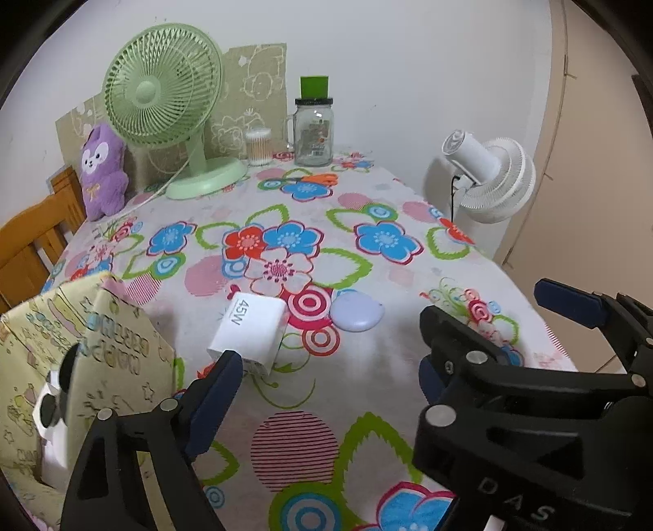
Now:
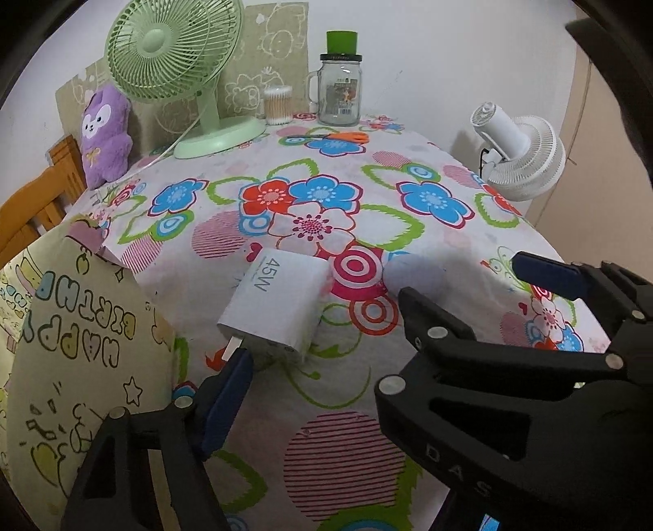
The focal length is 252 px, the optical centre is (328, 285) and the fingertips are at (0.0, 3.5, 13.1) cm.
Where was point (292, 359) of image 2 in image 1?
[260, 372]
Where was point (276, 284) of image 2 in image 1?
[246, 320]
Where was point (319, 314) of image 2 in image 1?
[279, 341]
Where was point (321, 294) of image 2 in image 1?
[278, 326]
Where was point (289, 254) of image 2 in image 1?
[257, 297]
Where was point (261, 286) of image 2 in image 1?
[236, 321]
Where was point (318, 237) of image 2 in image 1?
[283, 279]
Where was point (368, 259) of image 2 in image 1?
[320, 296]
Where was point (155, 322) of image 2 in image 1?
[160, 345]
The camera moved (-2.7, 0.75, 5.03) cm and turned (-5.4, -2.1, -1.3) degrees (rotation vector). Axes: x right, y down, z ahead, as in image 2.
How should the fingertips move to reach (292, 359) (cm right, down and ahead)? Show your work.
Same point in image 1: (260, 372)
Lens distortion: too large to triangulate
Depth by eye ≈ 12.5 cm
Right of the camera ≈ -1.9 cm
Down from the camera ≈ 3.8 cm
Offset = (right, down, depth) - fingertips = (-1.9, 3.8, 12.5) - (0.0, 3.5, 13.1) = (-1.9, 0.3, -0.6) cm
Between the fingers? yes
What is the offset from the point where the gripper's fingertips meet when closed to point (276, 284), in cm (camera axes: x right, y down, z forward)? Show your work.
Same point in image 1: (246, 320)
Lens distortion: too large to triangulate
Depth by eye ≈ 13.0 cm
Right of the camera = (x - centre x) × depth / focal length = (276 - 328) × 13.0 / 252 = -2.7 cm
Down from the camera = (y - centre y) × depth / focal length = (284 - 285) × 13.0 / 252 = -0.1 cm
Offset = (right, down, depth) - fingertips = (-2.7, -0.1, 13.0) - (0.0, 3.5, 13.1) = (-2.7, -3.6, -0.1) cm
Between the fingers? no
